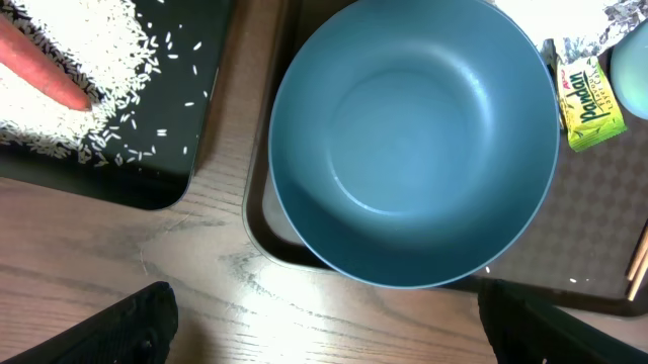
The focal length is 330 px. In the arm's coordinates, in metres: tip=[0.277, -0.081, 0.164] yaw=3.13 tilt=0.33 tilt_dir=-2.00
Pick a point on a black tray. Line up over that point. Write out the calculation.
Black tray: at (577, 243)
Where the gripper would land: (298, 199)
Gap right in the picture ≈ 0.259 m
Gap up in the picture ≈ -0.053 m
Picture right, in the arm's axes = (cos(yaw), sin(yaw)) = (cos(3.13), sin(3.13)) = (-1.000, 0.012)
Picture up, in the arm's axes = (-sin(yaw), cos(yaw)) = (-0.012, -1.000)
Move = gap right × picture right + gap up × picture up = 0.259 × (-1.000, 0.012) + (-0.053) × (-0.012, -1.000) = (-0.258, 0.056) m
Goal = tip + move = (0.277, -0.081) + (-0.258, 0.056) = (0.019, -0.025) m
Length of the move = √((-0.258)² + 0.056²) = 0.264 m
Lined up before the move (within 0.02 m)? 0.264 ≥ 0.02, so no
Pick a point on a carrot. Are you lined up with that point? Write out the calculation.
Carrot: at (23, 59)
Where the gripper would land: (298, 199)
Gap right in the picture ≈ -0.173 m
Gap up in the picture ≈ 0.092 m
Picture right, in the arm's axes = (cos(yaw), sin(yaw)) = (cos(3.13), sin(3.13)) = (-1.000, 0.012)
Picture up, in the arm's axes = (-sin(yaw), cos(yaw)) = (-0.012, -1.000)
Move = gap right × picture right + gap up × picture up = -0.173 × (-1.000, 0.012) + 0.092 × (-0.012, -1.000) = (0.172, -0.094) m
Goal = tip + move = (0.277, -0.081) + (0.172, -0.094) = (0.449, -0.175) m
Length of the move = √(0.172² + (-0.094)²) = 0.196 m
Lined up (within 0.02 m)? 0.196 ≥ 0.02, so no
